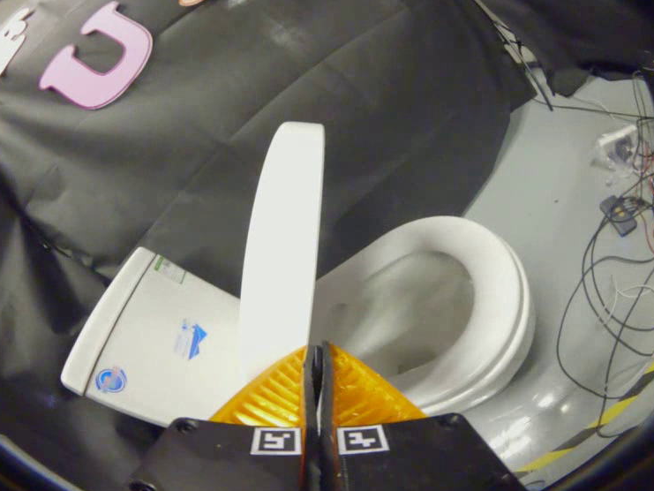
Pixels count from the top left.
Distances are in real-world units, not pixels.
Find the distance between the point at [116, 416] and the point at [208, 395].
23.8 centimeters.

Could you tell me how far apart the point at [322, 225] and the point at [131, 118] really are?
56.7 centimeters.

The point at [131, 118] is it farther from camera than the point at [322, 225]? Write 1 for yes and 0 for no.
0

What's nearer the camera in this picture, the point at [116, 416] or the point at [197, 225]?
The point at [116, 416].

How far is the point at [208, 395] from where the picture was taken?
34.7 centimeters.

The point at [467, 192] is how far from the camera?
79.9 centimeters.

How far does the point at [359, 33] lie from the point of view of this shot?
49.9 centimeters.

